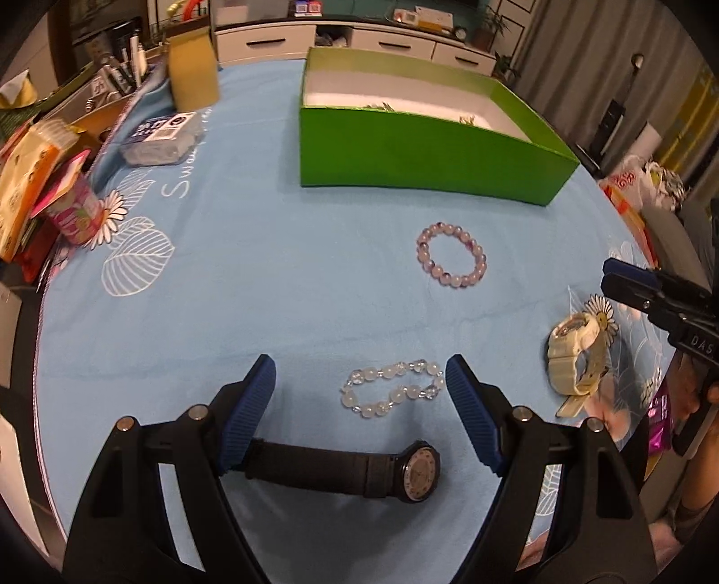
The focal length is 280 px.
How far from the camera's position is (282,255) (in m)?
0.177

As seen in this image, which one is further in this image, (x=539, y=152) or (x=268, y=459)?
(x=539, y=152)

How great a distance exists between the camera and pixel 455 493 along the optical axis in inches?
4.65

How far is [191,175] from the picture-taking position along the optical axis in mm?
205

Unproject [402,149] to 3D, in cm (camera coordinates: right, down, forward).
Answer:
(3.2, -10.1, 18.7)

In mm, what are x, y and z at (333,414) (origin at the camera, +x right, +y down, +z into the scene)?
(-14, 69, 135)

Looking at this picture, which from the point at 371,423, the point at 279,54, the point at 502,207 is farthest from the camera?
the point at 279,54

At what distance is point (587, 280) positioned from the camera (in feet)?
0.704

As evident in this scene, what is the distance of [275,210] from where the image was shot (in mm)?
195

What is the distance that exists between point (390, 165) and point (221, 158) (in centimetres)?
15.9

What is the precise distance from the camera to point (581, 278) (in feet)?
0.701

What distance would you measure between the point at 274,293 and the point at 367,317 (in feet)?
0.191

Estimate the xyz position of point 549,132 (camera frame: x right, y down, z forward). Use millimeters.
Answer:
(219, -175, 224)

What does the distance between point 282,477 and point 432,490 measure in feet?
0.245

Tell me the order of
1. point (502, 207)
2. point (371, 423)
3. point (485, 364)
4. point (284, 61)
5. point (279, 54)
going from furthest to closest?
point (279, 54)
point (284, 61)
point (502, 207)
point (485, 364)
point (371, 423)

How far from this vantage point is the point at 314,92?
0.298 m

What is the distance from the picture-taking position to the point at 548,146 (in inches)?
9.19

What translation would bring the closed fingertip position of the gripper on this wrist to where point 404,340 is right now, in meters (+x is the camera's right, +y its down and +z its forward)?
(0.027, -0.002, 0.031)

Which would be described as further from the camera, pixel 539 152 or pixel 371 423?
pixel 539 152

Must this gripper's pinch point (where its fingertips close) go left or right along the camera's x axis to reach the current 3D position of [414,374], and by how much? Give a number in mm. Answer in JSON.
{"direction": "right", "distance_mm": 32}

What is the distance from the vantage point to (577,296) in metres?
0.201

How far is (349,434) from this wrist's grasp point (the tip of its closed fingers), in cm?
4.5

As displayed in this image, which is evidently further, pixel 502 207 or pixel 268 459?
pixel 502 207

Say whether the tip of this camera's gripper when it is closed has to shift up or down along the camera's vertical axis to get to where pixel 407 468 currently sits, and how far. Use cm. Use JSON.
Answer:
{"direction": "down", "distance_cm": 4.9}

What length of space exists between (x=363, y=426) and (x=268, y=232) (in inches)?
5.52

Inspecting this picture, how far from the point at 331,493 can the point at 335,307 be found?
0.357ft

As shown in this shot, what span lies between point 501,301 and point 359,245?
0.369 feet
